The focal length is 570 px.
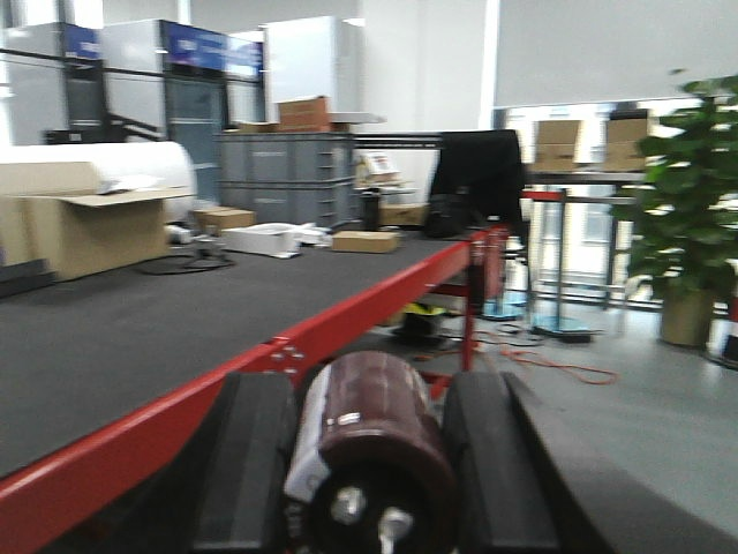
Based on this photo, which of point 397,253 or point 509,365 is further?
point 509,365

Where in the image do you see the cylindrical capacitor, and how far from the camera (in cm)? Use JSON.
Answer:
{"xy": [371, 456], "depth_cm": 9.0}

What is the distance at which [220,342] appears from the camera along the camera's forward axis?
3.686ft

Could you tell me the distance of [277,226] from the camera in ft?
7.05

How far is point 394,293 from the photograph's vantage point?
155.9 centimetres

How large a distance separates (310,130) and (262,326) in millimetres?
1213

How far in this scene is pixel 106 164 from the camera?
6.458ft

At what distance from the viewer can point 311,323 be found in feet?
4.03

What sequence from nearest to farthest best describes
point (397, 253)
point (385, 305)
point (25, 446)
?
point (25, 446) < point (385, 305) < point (397, 253)

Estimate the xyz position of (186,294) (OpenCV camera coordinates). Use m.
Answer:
(-0.468, 0.094, 1.465)

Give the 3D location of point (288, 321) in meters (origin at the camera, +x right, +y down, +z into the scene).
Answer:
(-0.174, 0.137, 1.238)

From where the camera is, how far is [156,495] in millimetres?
82

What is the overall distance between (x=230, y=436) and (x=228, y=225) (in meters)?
2.14

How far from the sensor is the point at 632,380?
7.971 feet

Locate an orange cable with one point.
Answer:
(554,364)

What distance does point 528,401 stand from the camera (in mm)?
104

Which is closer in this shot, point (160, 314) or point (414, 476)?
point (414, 476)

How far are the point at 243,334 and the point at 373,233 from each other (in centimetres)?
86.2

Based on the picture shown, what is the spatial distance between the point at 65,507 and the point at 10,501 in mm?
62
